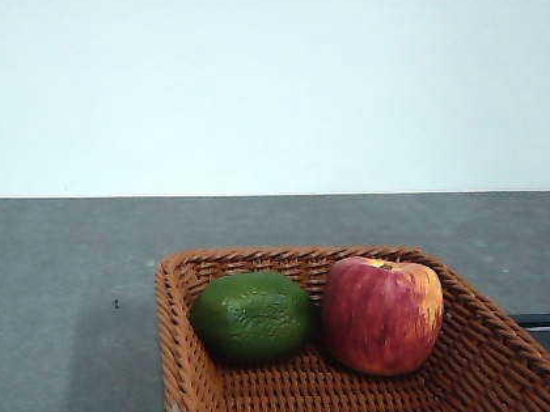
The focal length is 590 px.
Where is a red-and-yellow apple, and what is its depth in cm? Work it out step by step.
Pixel: (381, 305)
Edges: (322, 310), (440, 324)
Size in the image = sqrt((440 - 322)^2 + (324 - 310)^2) = 119 px
Actual size: about 6.8 cm
Distance from the camera = focal length * actual size / size in the image = 590 * 6.8 / 119 = 33.7 cm
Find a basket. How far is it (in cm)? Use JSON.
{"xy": [297, 406], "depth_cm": 34.7}
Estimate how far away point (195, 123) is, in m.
0.716
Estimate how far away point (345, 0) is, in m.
0.674
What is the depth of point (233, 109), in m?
0.713
